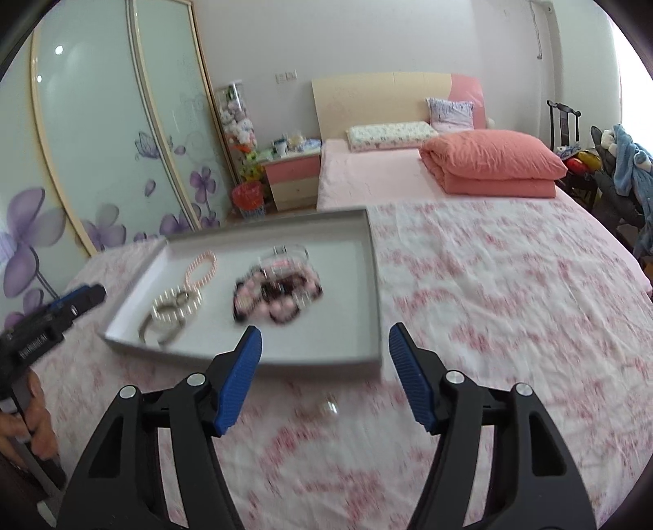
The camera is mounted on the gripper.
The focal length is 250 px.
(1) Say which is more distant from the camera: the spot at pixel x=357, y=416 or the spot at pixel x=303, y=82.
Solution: Of the spot at pixel x=357, y=416 and the spot at pixel x=303, y=82, the one with the larger depth is the spot at pixel x=303, y=82.
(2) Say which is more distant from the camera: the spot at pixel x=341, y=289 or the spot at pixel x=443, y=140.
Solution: Of the spot at pixel x=341, y=289 and the spot at pixel x=443, y=140, the one with the larger depth is the spot at pixel x=443, y=140.
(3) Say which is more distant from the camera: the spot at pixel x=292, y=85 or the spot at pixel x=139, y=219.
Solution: Of the spot at pixel x=292, y=85 and the spot at pixel x=139, y=219, the one with the larger depth is the spot at pixel x=292, y=85.
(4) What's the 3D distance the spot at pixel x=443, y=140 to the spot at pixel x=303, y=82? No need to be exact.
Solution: The spot at pixel x=443, y=140 and the spot at pixel x=303, y=82 are 136 centimeters apart.
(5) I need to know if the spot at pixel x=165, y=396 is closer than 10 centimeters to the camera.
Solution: yes
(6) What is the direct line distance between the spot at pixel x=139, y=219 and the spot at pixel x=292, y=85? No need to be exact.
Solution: distance from the spot at pixel x=139, y=219 to the spot at pixel x=292, y=85 is roughly 157 centimeters
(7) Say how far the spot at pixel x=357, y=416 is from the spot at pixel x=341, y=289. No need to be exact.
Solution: The distance separating the spot at pixel x=357, y=416 and the spot at pixel x=341, y=289 is roughly 13 centimeters.
